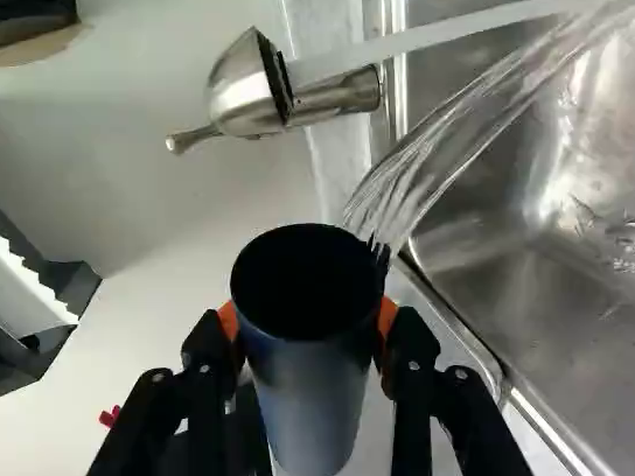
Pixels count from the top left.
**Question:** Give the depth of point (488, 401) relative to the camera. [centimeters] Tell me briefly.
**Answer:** The distance between the lens and point (488, 401) is 10.8 centimeters.

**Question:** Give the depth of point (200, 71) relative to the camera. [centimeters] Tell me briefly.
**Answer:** The distance between the lens and point (200, 71) is 39.5 centimeters.

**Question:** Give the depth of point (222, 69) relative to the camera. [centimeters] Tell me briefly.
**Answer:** The distance between the lens and point (222, 69) is 15.4 centimeters.

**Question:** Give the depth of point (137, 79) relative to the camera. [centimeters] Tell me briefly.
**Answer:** The distance between the lens and point (137, 79) is 37.7 centimeters.

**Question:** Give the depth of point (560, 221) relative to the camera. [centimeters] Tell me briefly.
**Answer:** The distance between the lens and point (560, 221) is 40.2 centimeters.

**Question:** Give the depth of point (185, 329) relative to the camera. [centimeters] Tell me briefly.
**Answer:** The distance between the lens and point (185, 329) is 60.4 centimeters.

